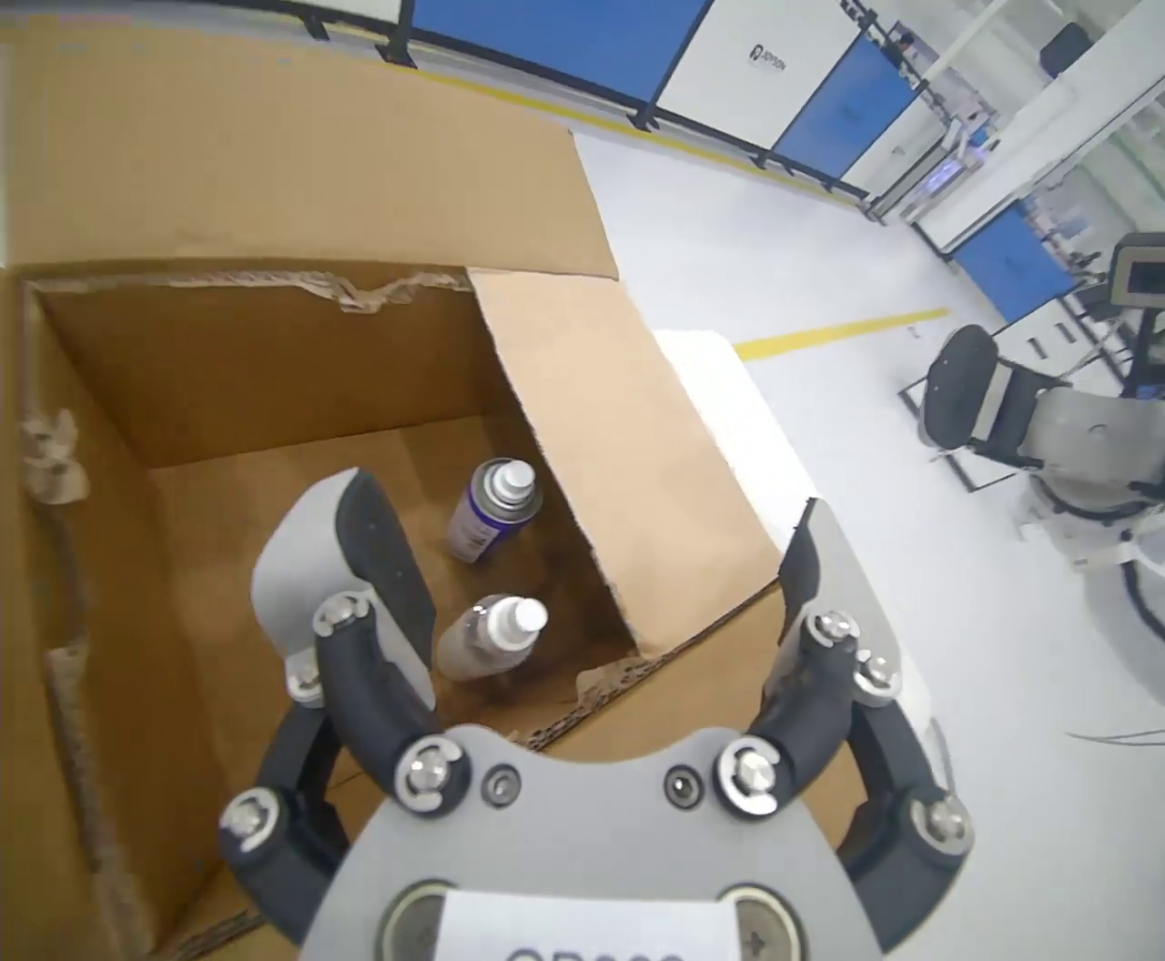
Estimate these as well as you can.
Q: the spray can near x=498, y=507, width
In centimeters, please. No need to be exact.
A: About 4 centimeters across.
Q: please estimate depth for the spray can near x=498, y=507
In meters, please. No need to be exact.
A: It's roughly 0.26 meters from the lens.
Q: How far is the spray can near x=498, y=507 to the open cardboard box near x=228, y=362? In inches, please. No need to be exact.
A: I'd say 6 inches.
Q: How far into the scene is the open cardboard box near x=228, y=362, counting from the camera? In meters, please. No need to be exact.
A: Close to 0.22 meters.
